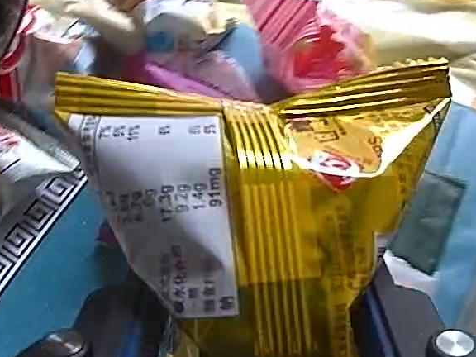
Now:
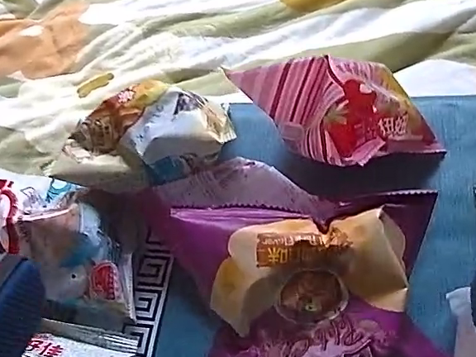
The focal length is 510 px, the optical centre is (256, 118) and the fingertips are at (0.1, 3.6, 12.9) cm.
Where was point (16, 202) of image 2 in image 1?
[35, 22]
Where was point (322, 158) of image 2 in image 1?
[283, 77]
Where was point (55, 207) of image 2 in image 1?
[64, 39]
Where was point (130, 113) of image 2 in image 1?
out of view
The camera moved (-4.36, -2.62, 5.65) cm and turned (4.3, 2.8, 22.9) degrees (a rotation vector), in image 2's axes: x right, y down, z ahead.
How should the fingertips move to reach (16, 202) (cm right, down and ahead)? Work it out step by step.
Match in image 1: (35, 22)
Lens distortion: too large to triangulate
Depth by eye: about 29.8 cm
Right of the camera: about -15.3 cm
Down from the camera: about 5.4 cm
Offset = (right, down, depth) - fingertips = (-15.3, 5.4, 29.8) - (0.1, 3.6, 12.9) = (-15.4, 1.8, 16.9) cm
Is that point where the fingertips would close? no
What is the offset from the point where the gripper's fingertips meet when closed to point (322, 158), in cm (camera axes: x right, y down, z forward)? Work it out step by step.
Match in image 1: (283, 77)
Lens distortion: small
Corrected for the turn = (283, 77) rotated by (-4.3, -2.8, -22.9) degrees = (248, 112)
Parallax in x = 248 - 322 = -74 px
Pixels from centre = 248 - 256 = -8 px
Depth = (focal length * move right - pixels from centre * move ahead) / parallax = (510 * (-4.36) - (-8) * 5.65) / (-74) = (-2223.6 - (-45.2)) / (-74) = -2178.4 / (-74) = 29.4 cm
Right of the camera = (x - centre x) * depth / focal length = (322 - 256) * 29.4 / 510 = 3.8 cm
Down from the camera = (y - centre y) * depth / focal length = (158 - 118) * 29.4 / 510 = 2.3 cm
Offset = (right, down, depth) - fingertips = (3.8, 2.3, 29.4) - (0.1, 3.6, 12.9) = (3.7, -1.3, 16.5) cm
Is that point where the fingertips would close? no
